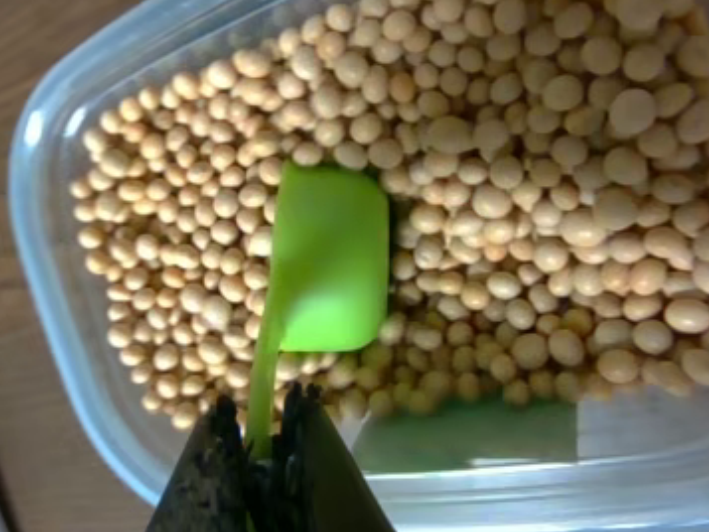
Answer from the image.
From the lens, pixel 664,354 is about 0.13 metres away.
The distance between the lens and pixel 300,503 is 0.07 metres.
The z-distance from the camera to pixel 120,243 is 0.15 metres.
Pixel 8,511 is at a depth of 0.29 metres.
